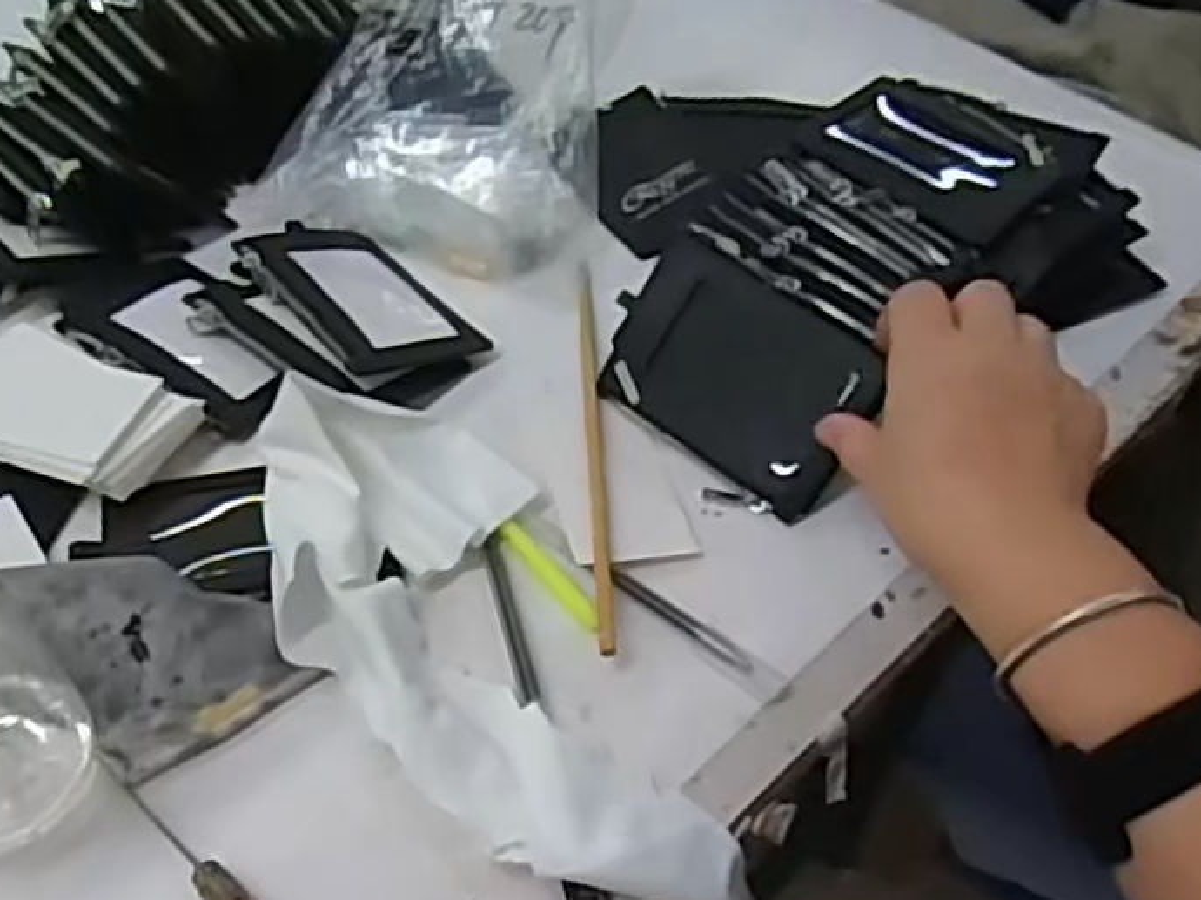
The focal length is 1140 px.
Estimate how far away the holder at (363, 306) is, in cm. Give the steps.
Edges: (236, 246), (490, 353)
Actual span ≈ 12.5 cm
Apparent span = √((490 - 236)² + (353 - 246)²) = 276 px
Depth = focal length × actual span / apparent span = 1140 × 12.5 / 276 = 51.6 cm
